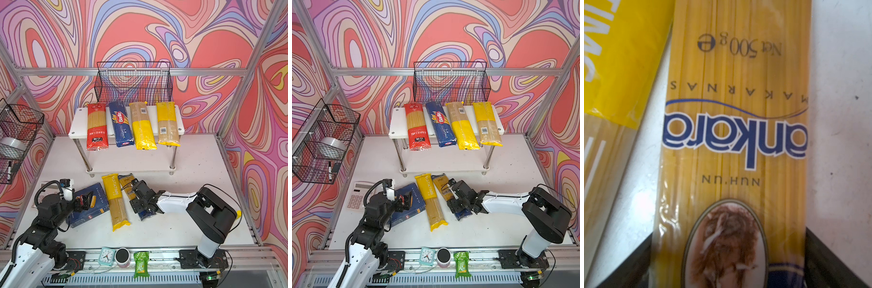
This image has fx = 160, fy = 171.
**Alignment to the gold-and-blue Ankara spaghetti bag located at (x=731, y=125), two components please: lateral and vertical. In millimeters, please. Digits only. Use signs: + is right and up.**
[3, 59]

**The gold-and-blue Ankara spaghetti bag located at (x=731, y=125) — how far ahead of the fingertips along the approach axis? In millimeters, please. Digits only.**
14

